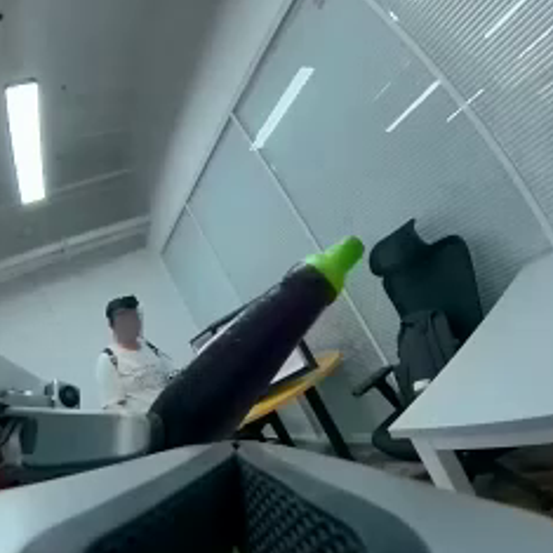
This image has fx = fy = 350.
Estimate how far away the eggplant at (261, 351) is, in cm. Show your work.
Physical size ~ 3.2 cm
Edges: (231, 322), (278, 368)
Size in the image = sqrt((278 - 231)**2 + (368 - 322)**2) = 66 px
Distance from the camera = focal length * physical size / size in the image = 350 * 3.2 / 66 = 17.0 cm
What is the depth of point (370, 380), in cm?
155.8
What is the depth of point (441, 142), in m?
1.35
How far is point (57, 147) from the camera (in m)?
3.39
